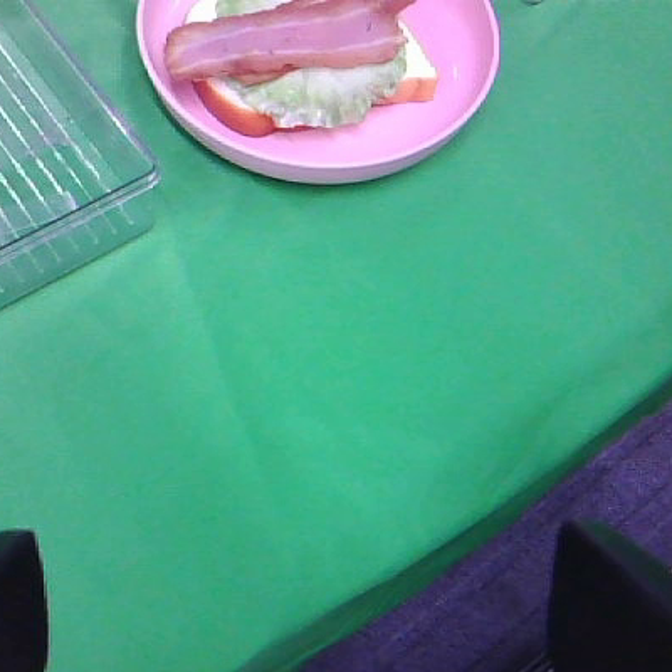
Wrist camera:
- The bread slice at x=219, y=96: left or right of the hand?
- Confirmed: left.
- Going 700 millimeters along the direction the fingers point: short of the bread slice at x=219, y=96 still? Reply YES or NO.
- NO
